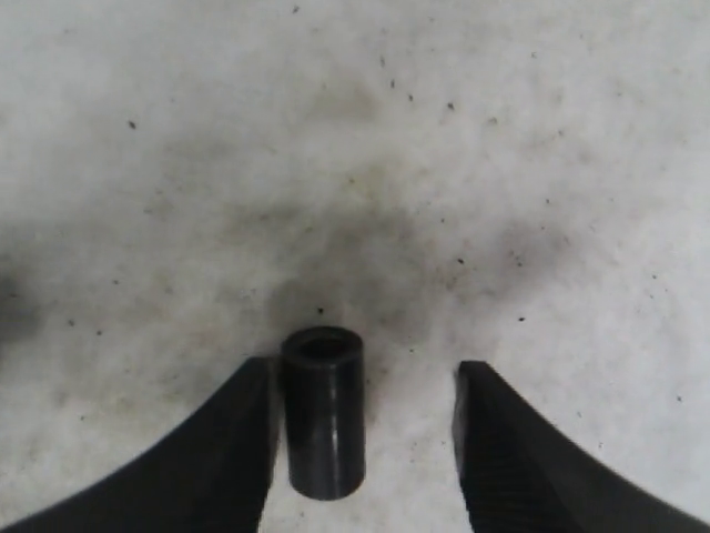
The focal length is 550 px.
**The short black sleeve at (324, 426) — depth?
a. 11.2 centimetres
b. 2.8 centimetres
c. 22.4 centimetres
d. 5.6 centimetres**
a

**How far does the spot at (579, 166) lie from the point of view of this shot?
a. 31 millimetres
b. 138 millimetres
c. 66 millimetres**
b

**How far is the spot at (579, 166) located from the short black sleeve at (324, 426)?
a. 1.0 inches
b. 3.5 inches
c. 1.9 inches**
b

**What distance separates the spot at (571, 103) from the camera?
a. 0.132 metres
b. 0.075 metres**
a

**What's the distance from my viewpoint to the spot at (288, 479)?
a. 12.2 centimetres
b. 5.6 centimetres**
a

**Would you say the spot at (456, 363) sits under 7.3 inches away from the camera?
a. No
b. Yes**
b

